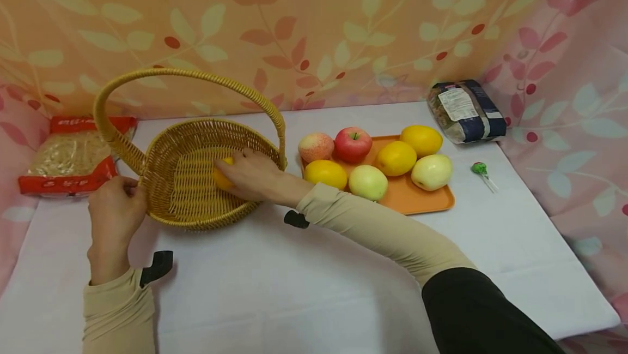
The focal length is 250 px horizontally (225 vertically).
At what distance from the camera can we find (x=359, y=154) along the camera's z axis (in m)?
0.536

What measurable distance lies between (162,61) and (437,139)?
57.3 centimetres

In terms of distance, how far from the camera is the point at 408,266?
321 mm

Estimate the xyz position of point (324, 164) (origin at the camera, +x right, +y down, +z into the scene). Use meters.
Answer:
(0.021, -0.027, 0.491)

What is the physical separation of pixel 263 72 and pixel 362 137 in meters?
0.266

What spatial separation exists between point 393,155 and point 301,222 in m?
0.254

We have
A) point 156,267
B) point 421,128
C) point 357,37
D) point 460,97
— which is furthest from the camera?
point 460,97

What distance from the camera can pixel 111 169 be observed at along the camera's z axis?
1.569 feet

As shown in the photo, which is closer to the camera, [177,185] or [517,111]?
[177,185]

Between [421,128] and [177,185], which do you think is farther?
[421,128]

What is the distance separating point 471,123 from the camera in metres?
0.612

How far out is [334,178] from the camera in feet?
1.570

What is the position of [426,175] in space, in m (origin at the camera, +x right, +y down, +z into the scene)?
(0.223, -0.002, 0.514)

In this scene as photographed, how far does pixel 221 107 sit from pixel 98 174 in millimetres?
297

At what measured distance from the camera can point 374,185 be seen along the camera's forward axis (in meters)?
0.473

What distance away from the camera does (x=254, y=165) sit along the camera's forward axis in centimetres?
38.7

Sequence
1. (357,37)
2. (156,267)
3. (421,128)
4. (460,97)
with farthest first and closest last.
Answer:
(460,97) → (421,128) → (357,37) → (156,267)

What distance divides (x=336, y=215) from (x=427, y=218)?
27.3cm

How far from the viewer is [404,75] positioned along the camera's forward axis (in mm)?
634

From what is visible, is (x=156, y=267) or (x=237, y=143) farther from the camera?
(x=237, y=143)

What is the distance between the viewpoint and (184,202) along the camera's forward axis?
1.610 ft

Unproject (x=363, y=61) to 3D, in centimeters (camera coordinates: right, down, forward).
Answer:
(11.1, -28.6, 57.5)

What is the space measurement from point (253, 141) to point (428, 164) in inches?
14.23
